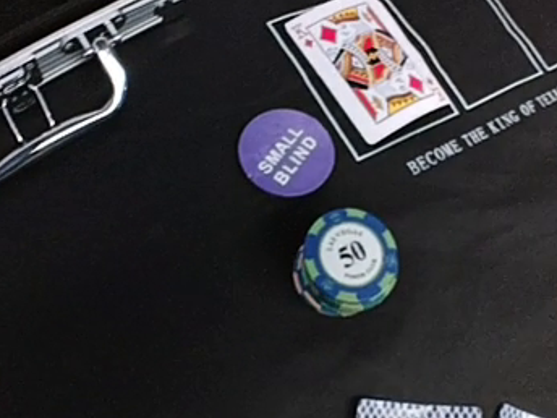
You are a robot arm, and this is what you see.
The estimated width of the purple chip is 4.5 cm.
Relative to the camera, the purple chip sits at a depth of 26.6 cm.
